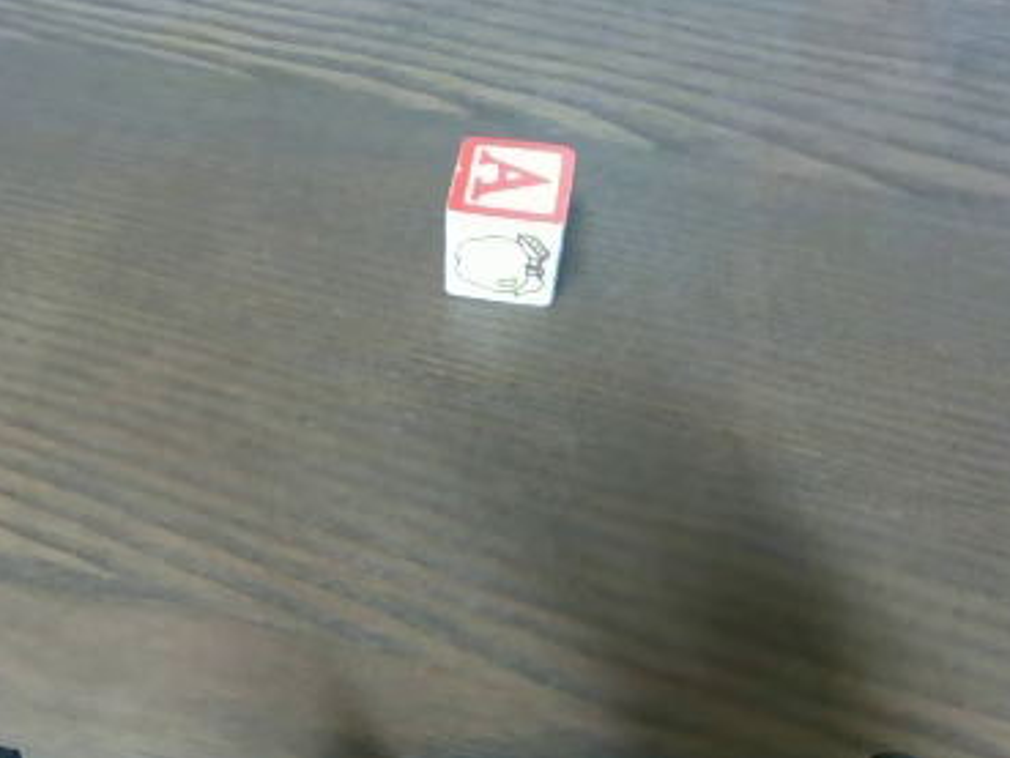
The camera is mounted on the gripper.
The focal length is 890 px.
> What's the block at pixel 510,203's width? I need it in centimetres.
3.0
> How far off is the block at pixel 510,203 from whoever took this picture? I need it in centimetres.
22.4
